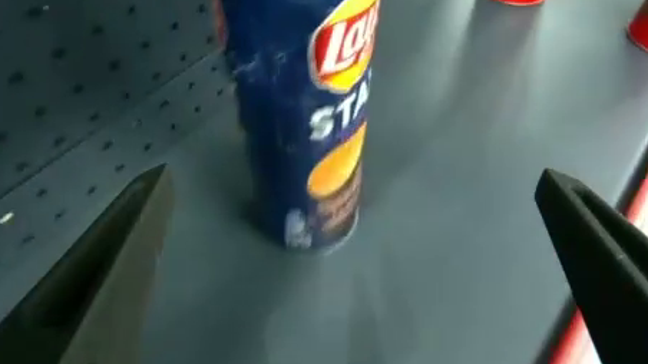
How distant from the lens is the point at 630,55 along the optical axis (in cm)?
43.3

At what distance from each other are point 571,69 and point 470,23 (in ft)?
0.342

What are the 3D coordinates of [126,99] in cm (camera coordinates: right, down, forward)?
(-13.1, -5.4, 31.4)

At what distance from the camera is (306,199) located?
0.263 meters

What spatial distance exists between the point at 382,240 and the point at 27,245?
235 millimetres

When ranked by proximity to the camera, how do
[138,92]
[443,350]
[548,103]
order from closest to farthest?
[443,350] → [138,92] → [548,103]

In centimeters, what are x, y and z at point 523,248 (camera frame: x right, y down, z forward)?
(13.1, 4.4, 30.6)

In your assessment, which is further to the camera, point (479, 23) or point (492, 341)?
point (479, 23)

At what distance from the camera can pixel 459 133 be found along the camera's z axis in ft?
1.225

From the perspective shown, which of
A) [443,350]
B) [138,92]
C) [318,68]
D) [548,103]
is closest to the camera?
[318,68]

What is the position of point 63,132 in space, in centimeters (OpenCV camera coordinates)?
(-16.2, -3.1, 29.3)

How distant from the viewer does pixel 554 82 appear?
0.410 metres

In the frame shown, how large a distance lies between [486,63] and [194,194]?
280 mm

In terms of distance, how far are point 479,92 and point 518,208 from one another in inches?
4.81

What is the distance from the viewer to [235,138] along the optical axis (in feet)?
1.220

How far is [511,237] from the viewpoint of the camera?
0.312 m

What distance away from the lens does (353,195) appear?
284 millimetres

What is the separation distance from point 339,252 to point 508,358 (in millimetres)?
118

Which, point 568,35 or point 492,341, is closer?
point 492,341

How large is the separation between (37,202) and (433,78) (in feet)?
1.051

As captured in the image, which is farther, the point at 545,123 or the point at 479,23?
the point at 479,23

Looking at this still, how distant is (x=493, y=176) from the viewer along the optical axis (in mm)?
345

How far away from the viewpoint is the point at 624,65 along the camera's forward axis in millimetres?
424
